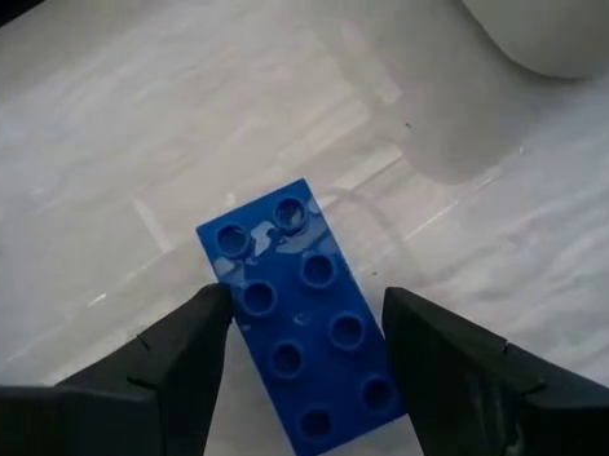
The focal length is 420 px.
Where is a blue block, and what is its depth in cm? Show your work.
Position in the image: (307, 324)
Endpoints: (251, 201), (357, 435)
Span in the image = √((357 − 251)² + (435 − 201)²) = 257 px
Real span ≈ 6.2 cm
Distance = focal length × real span / span in the image = 420 × 6.2 / 257 = 10.1 cm
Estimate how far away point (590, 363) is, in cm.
11.6
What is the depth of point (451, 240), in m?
0.12
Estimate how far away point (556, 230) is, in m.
0.12
